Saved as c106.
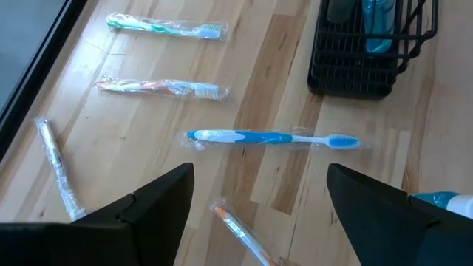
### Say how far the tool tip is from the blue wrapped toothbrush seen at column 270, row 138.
about 147 millimeters

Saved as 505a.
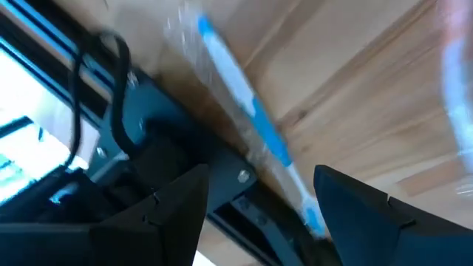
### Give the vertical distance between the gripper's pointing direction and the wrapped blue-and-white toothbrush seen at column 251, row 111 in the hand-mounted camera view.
15 millimeters up

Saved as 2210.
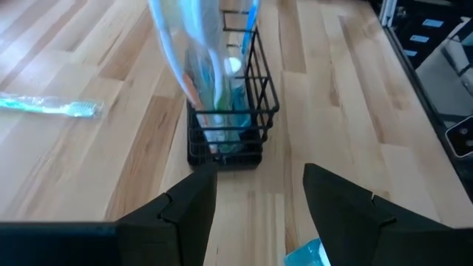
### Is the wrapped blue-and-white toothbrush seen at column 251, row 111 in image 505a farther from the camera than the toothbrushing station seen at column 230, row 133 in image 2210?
no

